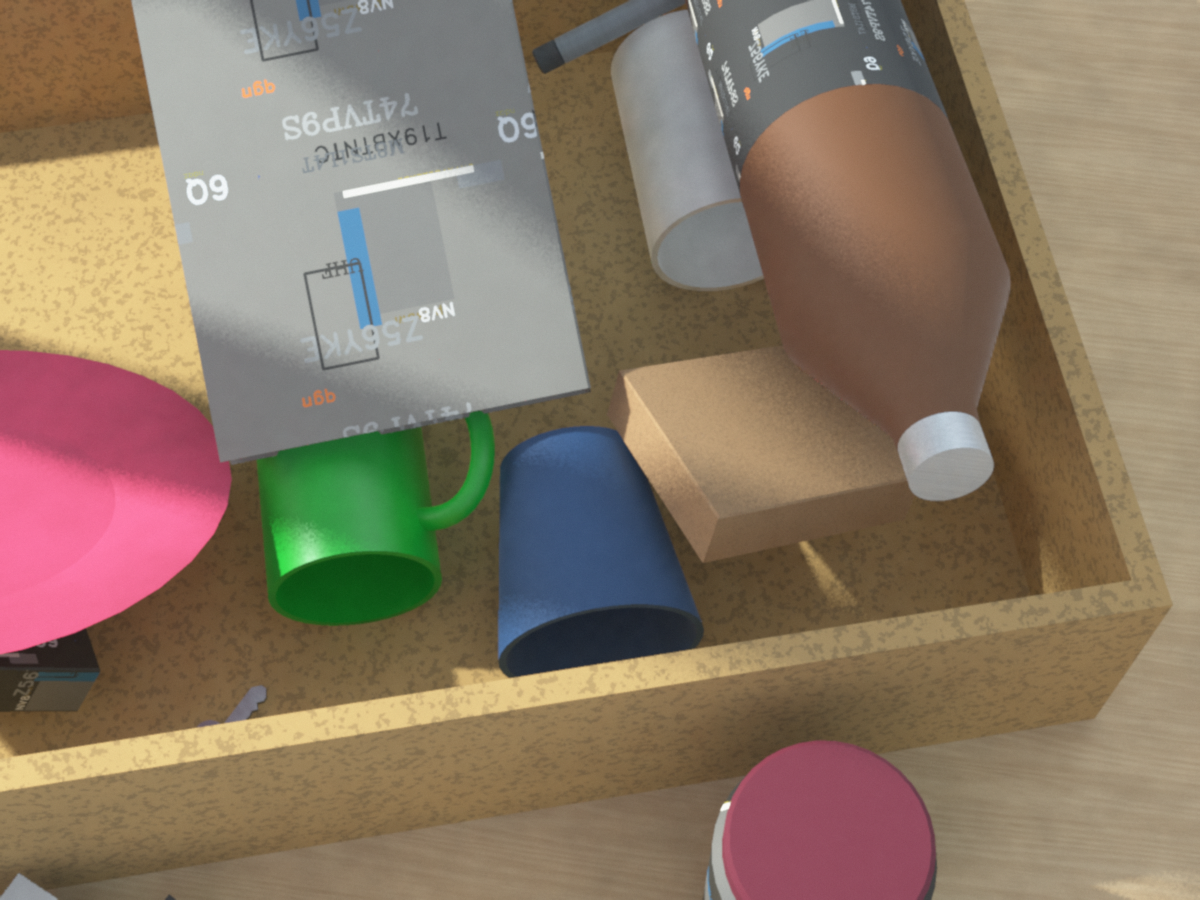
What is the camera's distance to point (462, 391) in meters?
0.720

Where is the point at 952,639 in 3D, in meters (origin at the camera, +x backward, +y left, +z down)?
(-0.640, -0.126, 0.068)

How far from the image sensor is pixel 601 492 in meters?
0.716

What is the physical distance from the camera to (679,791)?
2.421 feet

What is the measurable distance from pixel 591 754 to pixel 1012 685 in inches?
6.53

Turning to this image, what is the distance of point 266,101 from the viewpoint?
28.57 inches

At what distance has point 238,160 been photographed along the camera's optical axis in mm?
724

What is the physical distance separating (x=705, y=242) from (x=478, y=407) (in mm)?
191

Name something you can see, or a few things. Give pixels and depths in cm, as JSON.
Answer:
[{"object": "box", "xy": [756, 452], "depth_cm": 71.2}, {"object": "cup", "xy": [585, 558], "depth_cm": 69.6}]

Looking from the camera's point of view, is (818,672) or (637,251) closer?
(818,672)

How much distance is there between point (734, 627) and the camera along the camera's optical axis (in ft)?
2.523

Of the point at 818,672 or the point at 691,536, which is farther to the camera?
the point at 691,536

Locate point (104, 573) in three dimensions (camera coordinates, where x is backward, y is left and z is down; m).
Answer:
(-0.685, 0.190, 0.047)

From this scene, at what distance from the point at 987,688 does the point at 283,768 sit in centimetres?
27.0

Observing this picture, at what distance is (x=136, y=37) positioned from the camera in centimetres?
85.6

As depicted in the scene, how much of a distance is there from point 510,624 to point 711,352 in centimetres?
19.5

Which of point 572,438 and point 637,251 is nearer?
point 572,438

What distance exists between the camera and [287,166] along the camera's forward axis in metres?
0.724
